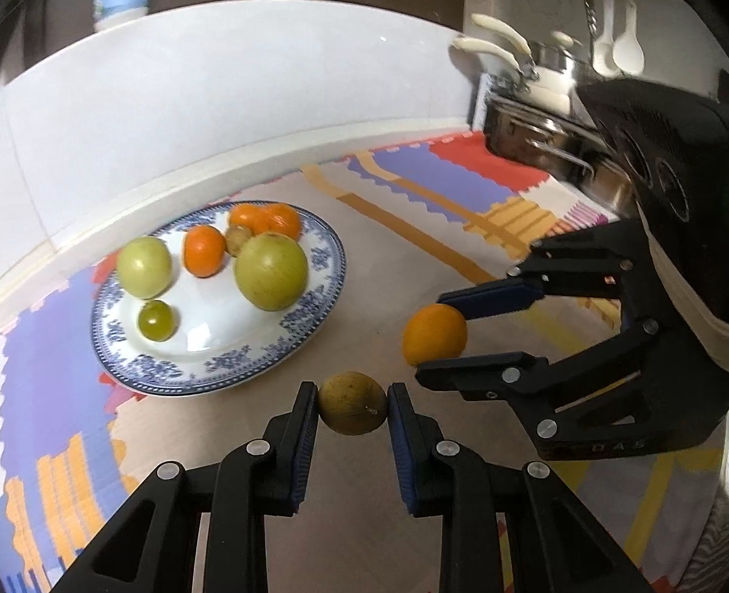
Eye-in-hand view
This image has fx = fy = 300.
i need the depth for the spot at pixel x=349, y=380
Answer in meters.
The spot at pixel x=349, y=380 sits about 0.112 m away.
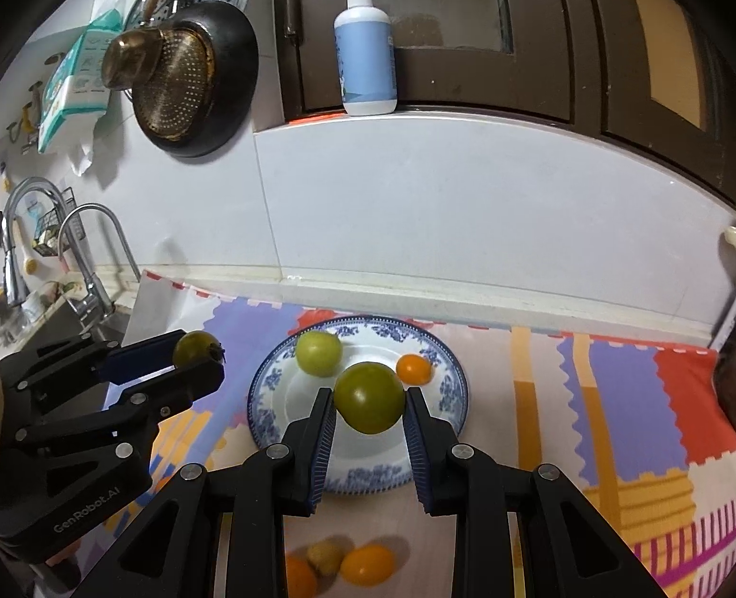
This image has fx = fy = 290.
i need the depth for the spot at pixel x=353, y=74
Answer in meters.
The spot at pixel x=353, y=74 sits about 0.235 m away.
